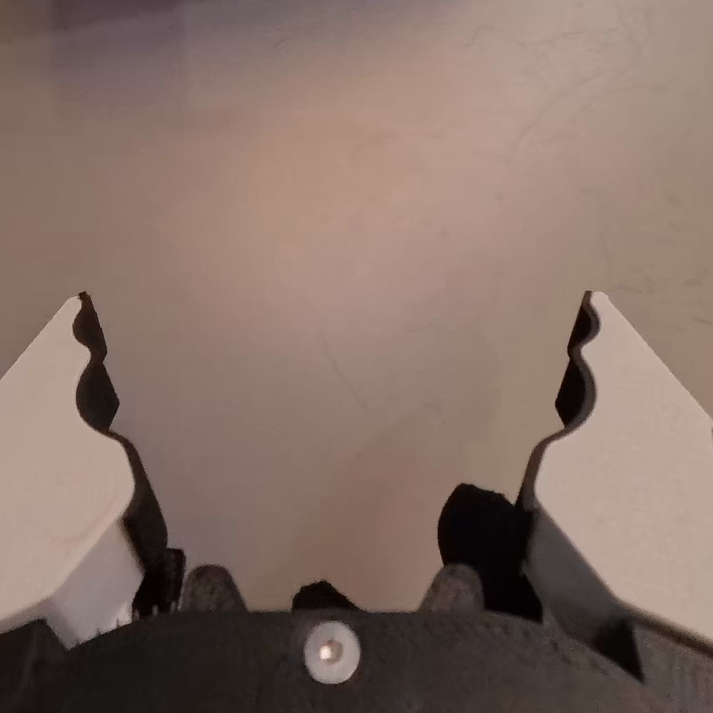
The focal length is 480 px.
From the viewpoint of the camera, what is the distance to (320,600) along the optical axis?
0.165m

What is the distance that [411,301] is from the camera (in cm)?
20.1

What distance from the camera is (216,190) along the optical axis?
7.18 inches

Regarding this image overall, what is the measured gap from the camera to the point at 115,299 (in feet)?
0.532

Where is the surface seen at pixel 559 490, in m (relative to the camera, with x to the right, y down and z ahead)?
(0.030, 0.020, 0.074)

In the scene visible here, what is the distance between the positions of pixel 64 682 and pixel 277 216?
0.167 m

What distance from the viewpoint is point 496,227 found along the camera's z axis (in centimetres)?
22.4

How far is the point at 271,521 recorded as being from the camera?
16.5cm

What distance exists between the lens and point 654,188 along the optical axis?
0.872 ft

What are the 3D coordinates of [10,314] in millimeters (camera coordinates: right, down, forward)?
(-113, -14, 150)

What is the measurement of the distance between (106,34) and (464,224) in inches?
6.69

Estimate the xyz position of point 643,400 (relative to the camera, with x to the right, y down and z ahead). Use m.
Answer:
(0.052, 0.008, 0.091)

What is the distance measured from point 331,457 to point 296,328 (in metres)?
0.049

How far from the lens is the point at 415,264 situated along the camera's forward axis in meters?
0.205

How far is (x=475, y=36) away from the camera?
0.247m
